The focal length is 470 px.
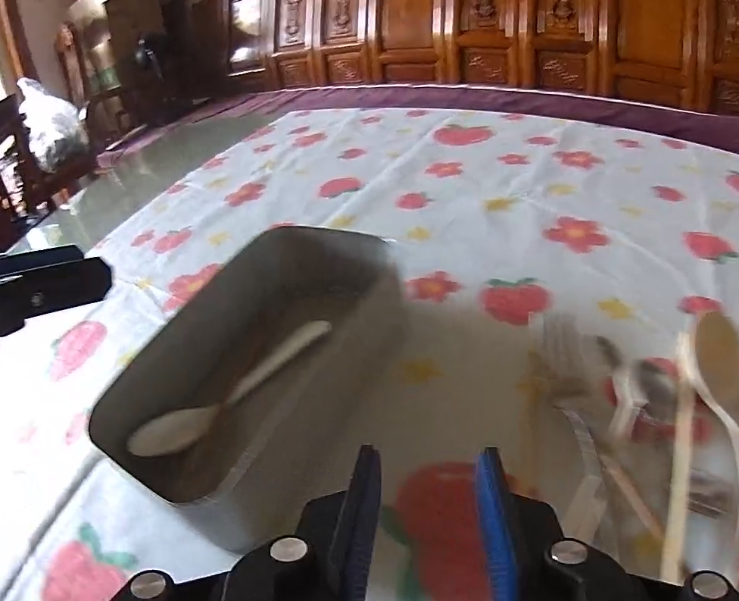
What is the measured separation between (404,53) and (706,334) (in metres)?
1.340

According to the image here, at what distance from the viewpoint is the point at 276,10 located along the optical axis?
1.475m

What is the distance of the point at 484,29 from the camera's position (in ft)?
3.757

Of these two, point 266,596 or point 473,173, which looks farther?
point 473,173

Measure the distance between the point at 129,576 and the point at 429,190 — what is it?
0.426 metres

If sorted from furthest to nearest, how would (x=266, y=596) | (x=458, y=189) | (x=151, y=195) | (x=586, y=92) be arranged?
(x=586, y=92) → (x=151, y=195) → (x=458, y=189) → (x=266, y=596)

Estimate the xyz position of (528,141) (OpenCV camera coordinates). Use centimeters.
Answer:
(19.6, -20.6, 54.4)

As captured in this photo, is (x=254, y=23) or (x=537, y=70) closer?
(x=537, y=70)

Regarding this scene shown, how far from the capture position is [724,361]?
0.220 metres

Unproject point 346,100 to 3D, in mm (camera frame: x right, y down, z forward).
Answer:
(-78, -571, 1249)

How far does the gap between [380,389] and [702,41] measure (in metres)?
1.223

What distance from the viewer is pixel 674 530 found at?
165 mm

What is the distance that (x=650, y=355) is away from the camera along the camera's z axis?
25.7cm

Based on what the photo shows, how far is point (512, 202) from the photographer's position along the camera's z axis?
427 millimetres

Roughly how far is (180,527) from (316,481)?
8.6 cm

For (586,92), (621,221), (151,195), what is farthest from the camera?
(586,92)

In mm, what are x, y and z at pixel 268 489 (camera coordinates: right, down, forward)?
(-50, 88, 205)

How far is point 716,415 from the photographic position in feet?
0.691

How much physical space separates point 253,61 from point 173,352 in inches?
66.17

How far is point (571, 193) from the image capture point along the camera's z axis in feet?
1.399

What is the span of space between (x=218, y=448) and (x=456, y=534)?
0.150 m

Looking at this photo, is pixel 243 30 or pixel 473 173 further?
pixel 243 30

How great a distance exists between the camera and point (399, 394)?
0.898 ft
